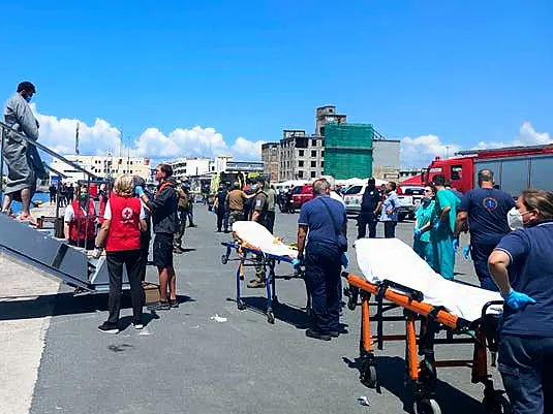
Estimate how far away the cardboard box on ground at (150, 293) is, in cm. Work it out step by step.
Edges: (148, 281), (148, 304)
Real size ≈ 33.3 cm
Size in pixels = 304 − 281 = 23 px
Focal length ≈ 600 px
Depth = focal length × real size ÷ size in pixels = 600 × 33.3 ÷ 23 = 868.7 cm
